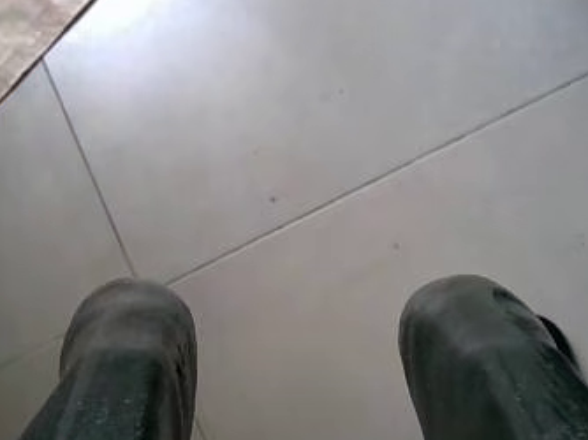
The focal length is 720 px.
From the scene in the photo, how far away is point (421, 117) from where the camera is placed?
66.9 centimetres

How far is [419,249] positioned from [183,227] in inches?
9.04

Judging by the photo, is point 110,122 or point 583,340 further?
point 110,122

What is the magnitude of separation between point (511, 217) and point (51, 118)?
46.8 cm

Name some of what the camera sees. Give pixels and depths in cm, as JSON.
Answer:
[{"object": "grey floor tiles", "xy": [388, 57], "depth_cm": 68.1}]

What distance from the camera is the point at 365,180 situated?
0.67 metres

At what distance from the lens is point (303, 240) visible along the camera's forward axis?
2.235 feet

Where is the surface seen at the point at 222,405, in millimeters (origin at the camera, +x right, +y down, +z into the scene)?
(-69, 182, 681)

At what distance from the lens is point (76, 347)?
8.0 cm

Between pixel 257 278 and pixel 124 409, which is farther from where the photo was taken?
pixel 257 278

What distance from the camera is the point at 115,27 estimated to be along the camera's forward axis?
2.415 feet

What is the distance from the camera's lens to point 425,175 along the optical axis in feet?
2.18

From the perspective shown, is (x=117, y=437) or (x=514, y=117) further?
(x=514, y=117)

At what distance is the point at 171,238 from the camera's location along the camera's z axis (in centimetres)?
70.8

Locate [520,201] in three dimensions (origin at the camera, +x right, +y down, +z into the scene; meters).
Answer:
(0.199, -0.015, 0.644)

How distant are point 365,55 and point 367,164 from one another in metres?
0.10

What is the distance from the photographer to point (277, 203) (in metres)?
0.69

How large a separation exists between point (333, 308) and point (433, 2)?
29.5 centimetres
